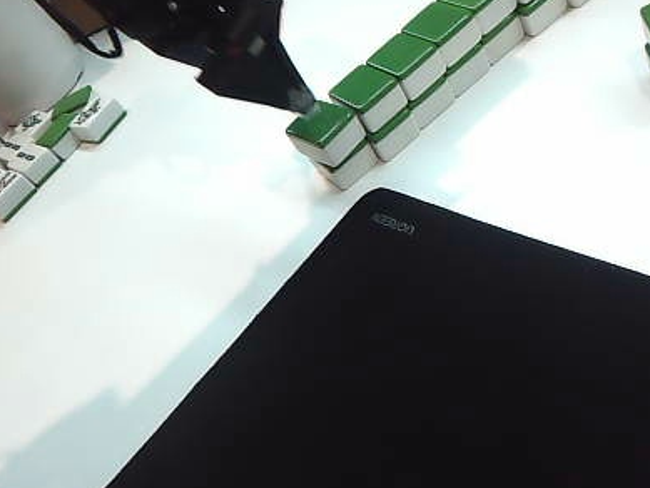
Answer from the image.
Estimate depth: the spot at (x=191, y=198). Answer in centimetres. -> 59.7 cm
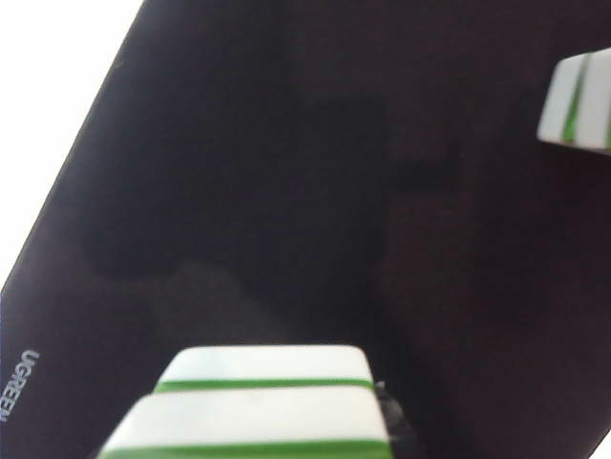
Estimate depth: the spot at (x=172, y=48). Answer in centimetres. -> 16.4 cm
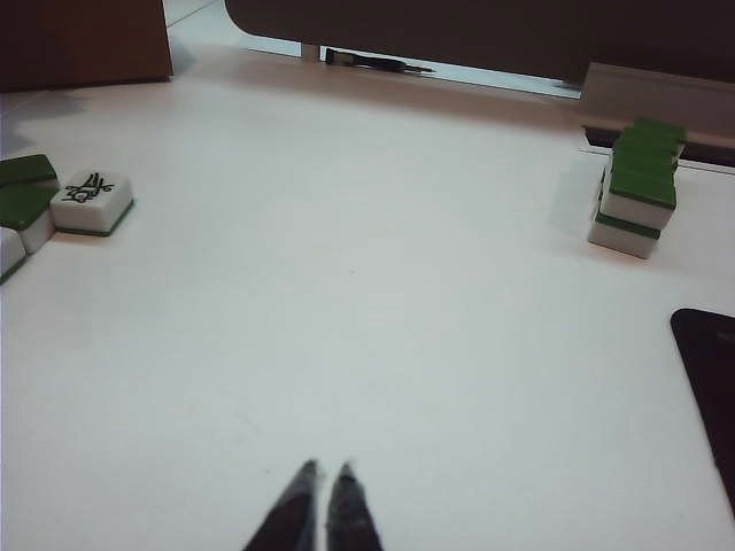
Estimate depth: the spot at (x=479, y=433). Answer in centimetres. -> 24.3 cm
